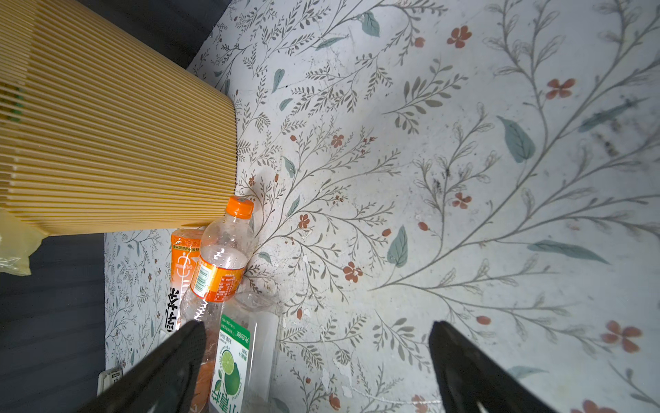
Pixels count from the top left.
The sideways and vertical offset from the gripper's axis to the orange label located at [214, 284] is 116 millimeters to the left and 111 millimeters down.
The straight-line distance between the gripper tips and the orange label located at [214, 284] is 210 millimeters.
